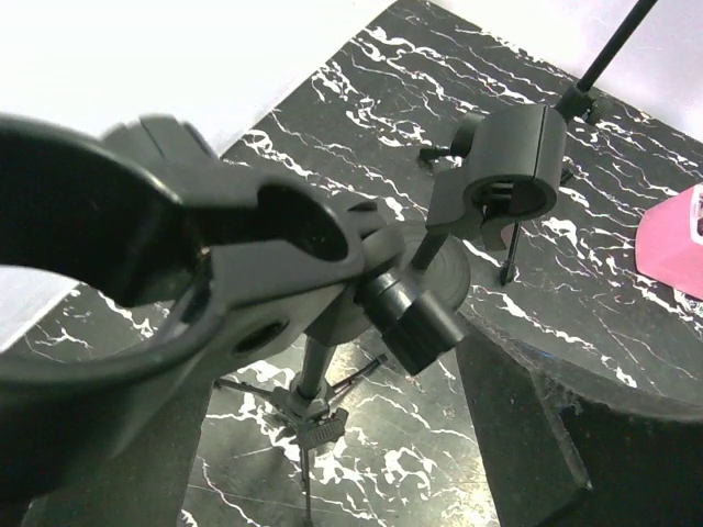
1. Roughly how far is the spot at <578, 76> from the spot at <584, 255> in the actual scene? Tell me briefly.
~31.2 centimetres
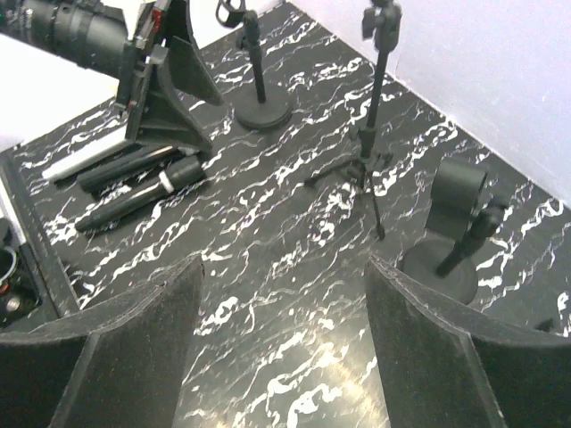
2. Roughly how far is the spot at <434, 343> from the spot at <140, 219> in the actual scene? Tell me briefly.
~59.5 centimetres
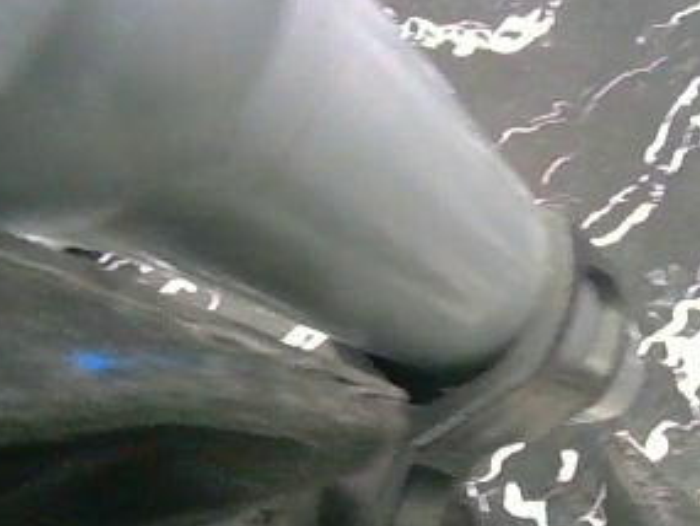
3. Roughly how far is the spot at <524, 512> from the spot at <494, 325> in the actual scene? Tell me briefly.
~22.6 centimetres
